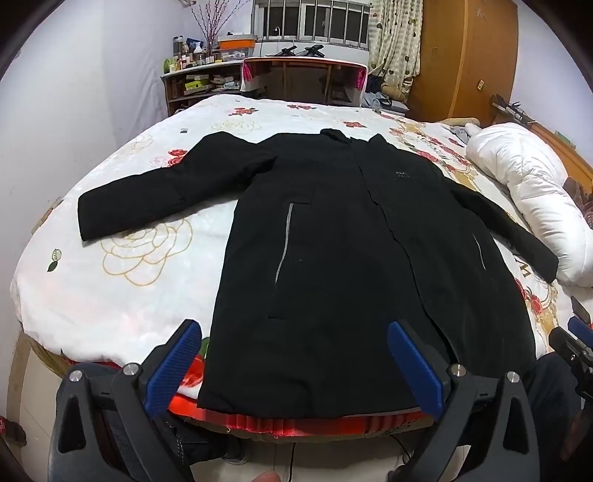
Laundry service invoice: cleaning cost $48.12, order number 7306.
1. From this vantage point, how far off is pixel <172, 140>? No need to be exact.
Pixel <172, 140> sits about 58 centimetres away.
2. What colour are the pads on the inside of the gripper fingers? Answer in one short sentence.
The pads are blue.
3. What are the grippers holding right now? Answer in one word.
Nothing
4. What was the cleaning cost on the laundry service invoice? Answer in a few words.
$48.12
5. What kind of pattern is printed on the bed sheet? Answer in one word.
Floral
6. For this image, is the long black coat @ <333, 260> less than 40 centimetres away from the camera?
Yes.
